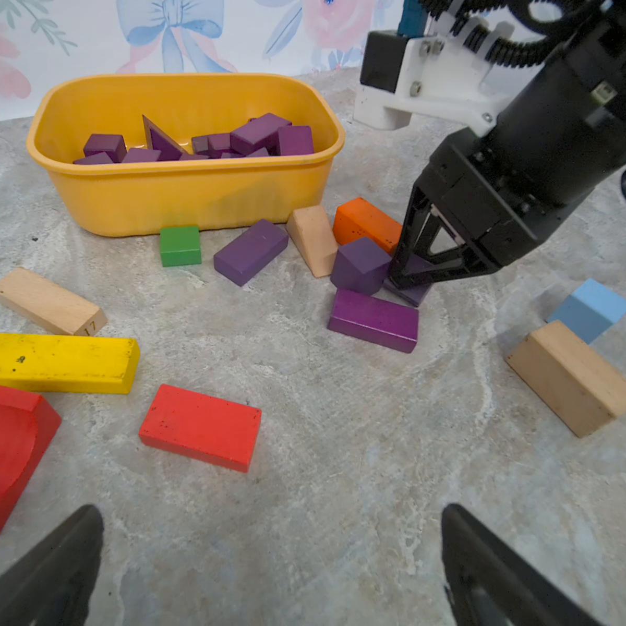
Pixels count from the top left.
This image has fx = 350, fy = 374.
How wide is the green cube at (179, 246), so I know how far to open the claw, in m? ~0.03 metres
Let me know the depth of the bar at (250, 251). Use m. ~0.27 metres
I want to know how far the yellow storage bin at (192, 189) is from the camera. Use m. ~0.26 metres
How far does the green cube at (179, 246) lie from the point of view of this shot, in m? ~0.27 metres
